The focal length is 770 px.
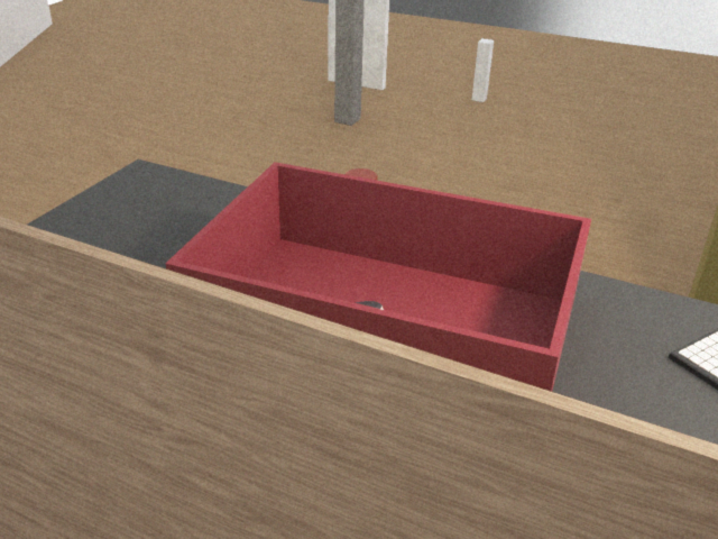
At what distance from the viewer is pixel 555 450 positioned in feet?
2.63

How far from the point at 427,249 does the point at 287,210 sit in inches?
11.54

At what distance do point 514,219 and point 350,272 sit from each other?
0.32 metres

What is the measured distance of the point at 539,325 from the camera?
4.482 ft

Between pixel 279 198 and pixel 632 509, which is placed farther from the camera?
pixel 279 198

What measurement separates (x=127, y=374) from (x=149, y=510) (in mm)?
290

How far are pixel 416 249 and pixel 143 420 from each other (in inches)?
24.45

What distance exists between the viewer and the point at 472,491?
0.88 metres

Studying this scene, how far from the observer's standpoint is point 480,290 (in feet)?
4.76

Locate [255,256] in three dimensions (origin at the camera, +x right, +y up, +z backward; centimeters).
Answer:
(-20.1, 2.5, -148.5)

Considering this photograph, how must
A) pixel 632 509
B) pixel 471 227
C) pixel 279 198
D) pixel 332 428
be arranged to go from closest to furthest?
pixel 632 509, pixel 332 428, pixel 471 227, pixel 279 198

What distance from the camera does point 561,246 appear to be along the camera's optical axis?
1.38 metres

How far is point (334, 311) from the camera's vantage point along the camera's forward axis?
44.20 inches

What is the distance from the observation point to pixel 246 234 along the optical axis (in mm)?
1424

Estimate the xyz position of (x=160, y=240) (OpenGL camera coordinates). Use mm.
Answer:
(-410, 59, -1576)

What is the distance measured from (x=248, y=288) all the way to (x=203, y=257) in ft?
0.53

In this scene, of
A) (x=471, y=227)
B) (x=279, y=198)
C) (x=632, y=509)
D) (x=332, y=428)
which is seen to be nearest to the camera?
(x=632, y=509)

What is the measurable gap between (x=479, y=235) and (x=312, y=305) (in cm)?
42.5

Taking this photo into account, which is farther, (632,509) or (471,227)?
(471,227)

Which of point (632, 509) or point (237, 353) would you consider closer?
point (632, 509)

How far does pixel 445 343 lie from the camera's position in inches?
42.58

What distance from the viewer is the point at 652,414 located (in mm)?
1190

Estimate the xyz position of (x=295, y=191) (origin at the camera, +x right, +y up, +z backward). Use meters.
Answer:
(-0.125, 0.153, -1.513)
